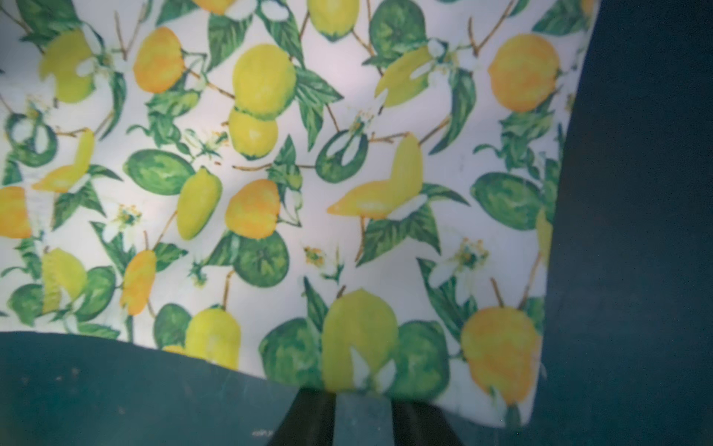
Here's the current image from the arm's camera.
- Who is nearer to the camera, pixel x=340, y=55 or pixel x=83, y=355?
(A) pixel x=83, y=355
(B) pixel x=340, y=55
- (B) pixel x=340, y=55
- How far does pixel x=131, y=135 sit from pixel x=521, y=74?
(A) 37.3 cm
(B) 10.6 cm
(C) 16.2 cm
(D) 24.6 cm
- (C) 16.2 cm
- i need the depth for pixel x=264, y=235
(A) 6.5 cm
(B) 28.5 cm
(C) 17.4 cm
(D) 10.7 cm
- (D) 10.7 cm
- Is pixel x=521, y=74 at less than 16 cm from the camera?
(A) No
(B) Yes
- (B) Yes
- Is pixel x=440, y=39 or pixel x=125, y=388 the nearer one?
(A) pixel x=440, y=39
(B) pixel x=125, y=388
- (A) pixel x=440, y=39
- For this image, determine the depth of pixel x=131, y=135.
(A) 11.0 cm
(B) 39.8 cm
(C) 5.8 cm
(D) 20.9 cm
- (A) 11.0 cm
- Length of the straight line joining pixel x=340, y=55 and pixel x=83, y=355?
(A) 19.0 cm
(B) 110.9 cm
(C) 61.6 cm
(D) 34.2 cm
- (A) 19.0 cm
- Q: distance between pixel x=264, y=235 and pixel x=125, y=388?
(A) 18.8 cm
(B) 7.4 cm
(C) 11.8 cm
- (C) 11.8 cm
